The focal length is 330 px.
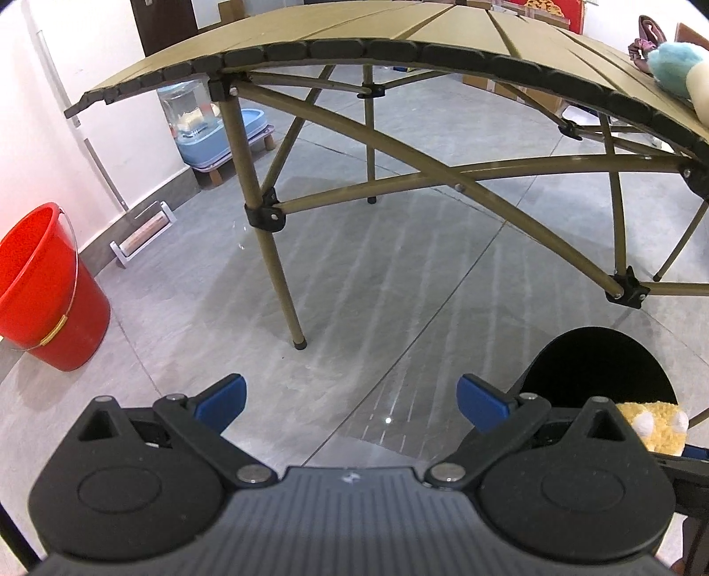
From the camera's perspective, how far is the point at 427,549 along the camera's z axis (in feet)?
0.126

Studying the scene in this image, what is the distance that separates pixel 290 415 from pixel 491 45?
1.743ft

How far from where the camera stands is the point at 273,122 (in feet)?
3.776

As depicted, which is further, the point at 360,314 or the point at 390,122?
the point at 390,122

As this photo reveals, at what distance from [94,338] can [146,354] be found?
0.513 ft

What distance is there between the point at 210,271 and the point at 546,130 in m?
1.341

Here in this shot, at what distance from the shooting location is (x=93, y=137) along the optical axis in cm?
54.6

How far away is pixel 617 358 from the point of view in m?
0.272

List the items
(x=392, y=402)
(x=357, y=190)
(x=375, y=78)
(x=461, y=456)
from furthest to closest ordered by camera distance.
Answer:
(x=375, y=78), (x=392, y=402), (x=357, y=190), (x=461, y=456)

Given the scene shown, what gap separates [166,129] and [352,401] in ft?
2.692

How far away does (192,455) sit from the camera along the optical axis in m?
0.064

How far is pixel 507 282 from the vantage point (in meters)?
0.635

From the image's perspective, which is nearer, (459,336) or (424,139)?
(459,336)

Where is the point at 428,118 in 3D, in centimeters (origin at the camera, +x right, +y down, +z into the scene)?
(28.4, -67.1, 110.9)

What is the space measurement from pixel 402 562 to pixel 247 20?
567 millimetres

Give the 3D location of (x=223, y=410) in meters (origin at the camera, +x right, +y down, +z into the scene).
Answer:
(-0.046, 0.041, 0.106)

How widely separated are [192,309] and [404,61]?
643mm

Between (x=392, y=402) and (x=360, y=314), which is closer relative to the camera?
(x=392, y=402)

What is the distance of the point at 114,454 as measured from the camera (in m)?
0.052

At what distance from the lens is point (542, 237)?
235 millimetres

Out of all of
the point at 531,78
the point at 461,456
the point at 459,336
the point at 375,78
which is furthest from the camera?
the point at 375,78

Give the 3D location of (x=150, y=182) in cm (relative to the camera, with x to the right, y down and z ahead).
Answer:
(-56.1, -31.1, 75.2)

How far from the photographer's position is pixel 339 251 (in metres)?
0.710
